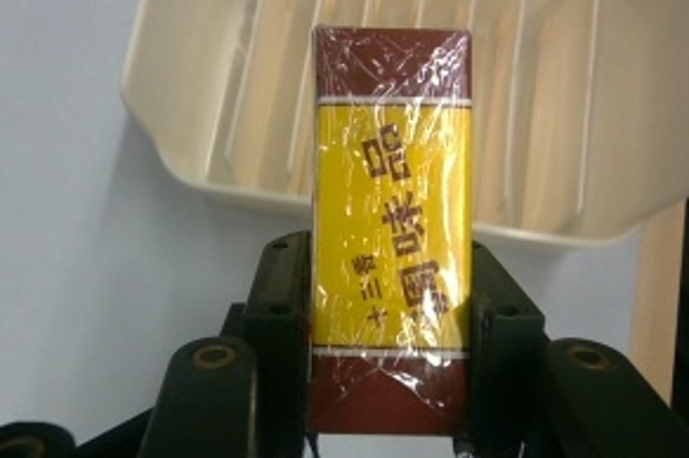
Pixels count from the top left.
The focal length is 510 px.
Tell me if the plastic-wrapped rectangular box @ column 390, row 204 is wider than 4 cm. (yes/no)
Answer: no
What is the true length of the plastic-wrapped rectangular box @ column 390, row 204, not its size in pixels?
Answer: about 6.5 cm
